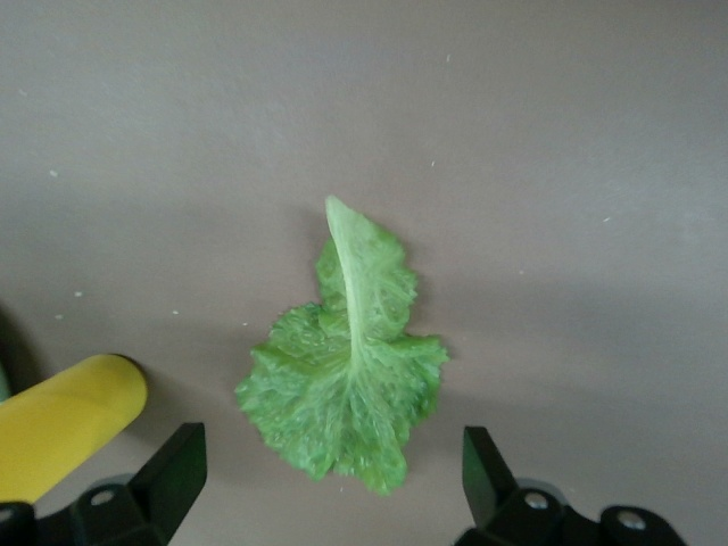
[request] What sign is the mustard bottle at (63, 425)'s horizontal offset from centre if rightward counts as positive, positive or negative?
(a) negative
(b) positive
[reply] (a) negative
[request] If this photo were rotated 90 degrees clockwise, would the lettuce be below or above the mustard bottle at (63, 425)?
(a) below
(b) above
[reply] (a) below
